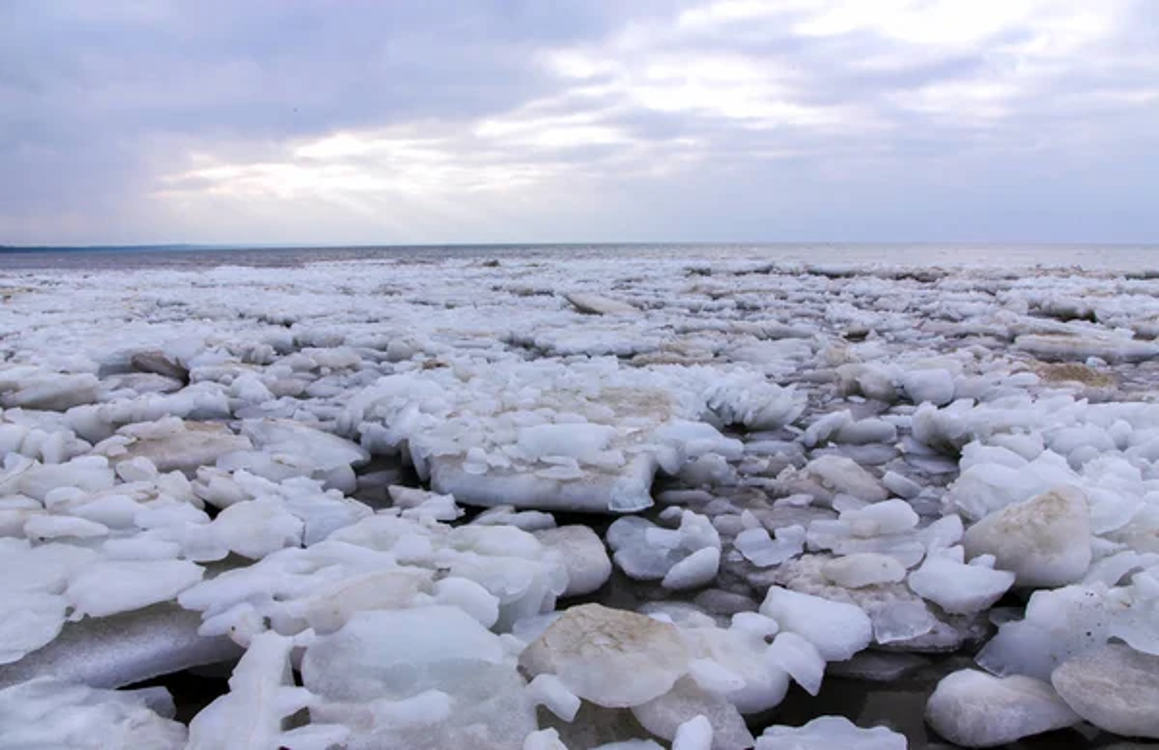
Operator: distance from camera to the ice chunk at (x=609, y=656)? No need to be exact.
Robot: 2.2 m
